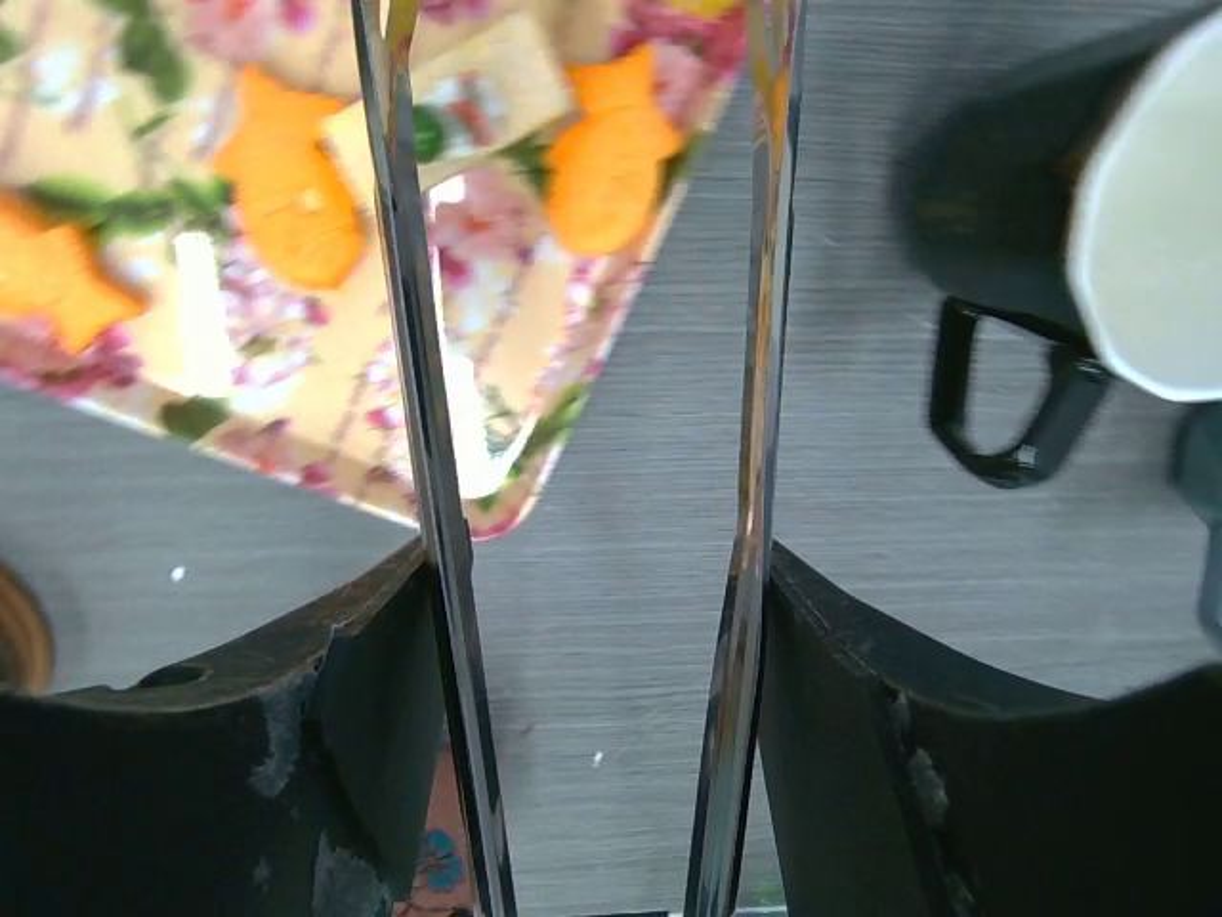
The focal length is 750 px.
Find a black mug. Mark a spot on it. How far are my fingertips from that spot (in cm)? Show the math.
Where the fingertips would meet: pixel (599, 548), depth ≈ 14.9 cm
Black mug: pixel (986, 182), depth ≈ 18.6 cm
Ahead = object depth − fingertip depth = 18.6 − 14.9 = 3.7 cm
Right of the fingertips ≈ 9.6 cm
Down from the fingertips ≈ -8.7 cm
Distance = √(ahead² + right² + down²) = √(3.7² + 9.6² + (-8.7)²) = 13.5 cm
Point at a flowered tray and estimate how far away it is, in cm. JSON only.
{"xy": [121, 100], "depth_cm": 21.8}
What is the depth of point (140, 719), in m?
0.05
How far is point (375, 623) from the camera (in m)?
0.10
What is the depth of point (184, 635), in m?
0.28
